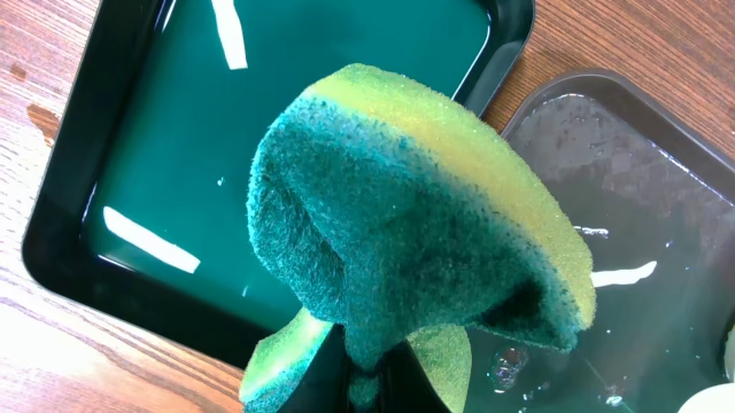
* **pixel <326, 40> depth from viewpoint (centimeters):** 21.7
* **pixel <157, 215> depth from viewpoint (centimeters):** 24.0
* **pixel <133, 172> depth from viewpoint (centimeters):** 23.2
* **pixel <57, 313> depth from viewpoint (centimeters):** 26.2
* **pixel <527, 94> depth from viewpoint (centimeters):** 23.4
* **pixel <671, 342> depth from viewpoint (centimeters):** 29.1
